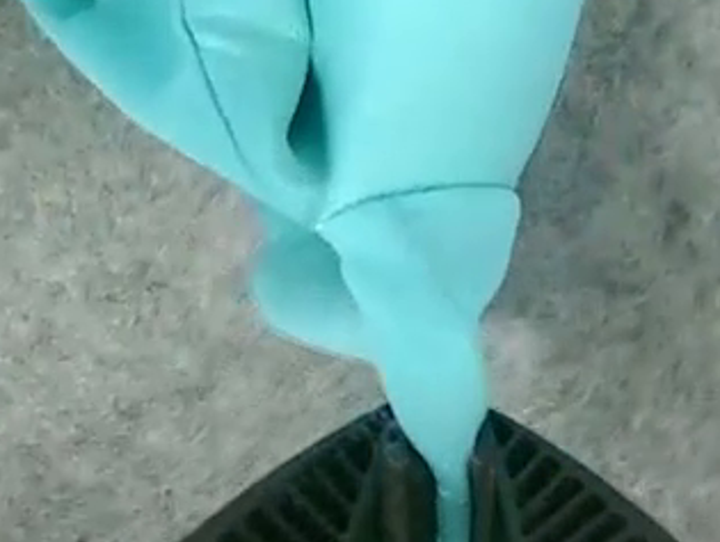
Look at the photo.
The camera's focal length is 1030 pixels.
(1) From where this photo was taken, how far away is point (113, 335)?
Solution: 26.8 centimeters
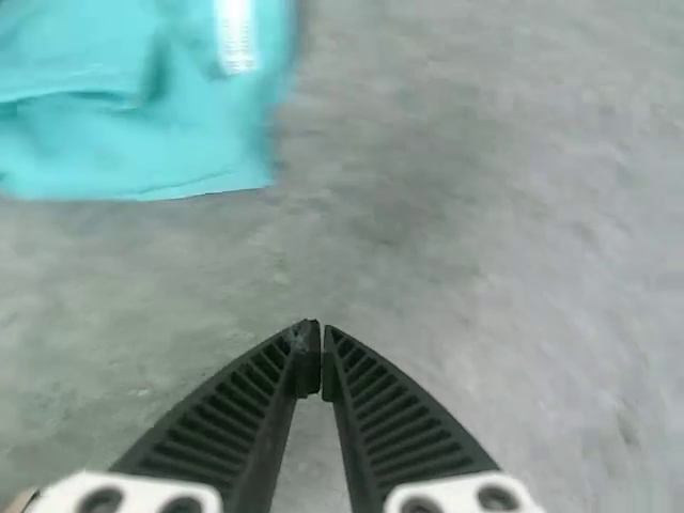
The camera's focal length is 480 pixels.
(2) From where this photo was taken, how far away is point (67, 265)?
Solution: 21.5 centimeters
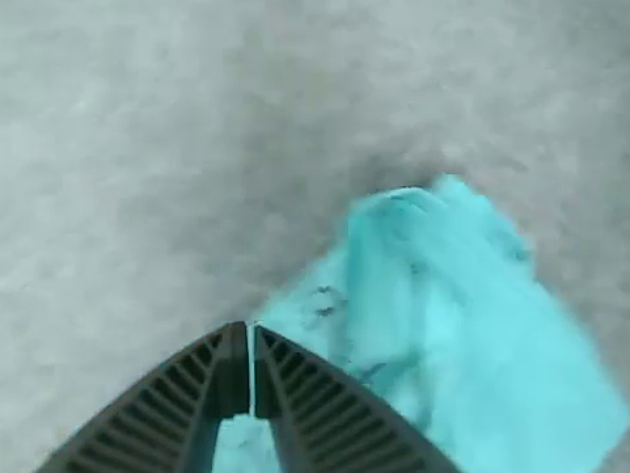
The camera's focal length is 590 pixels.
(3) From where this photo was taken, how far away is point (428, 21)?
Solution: 30.3 centimeters
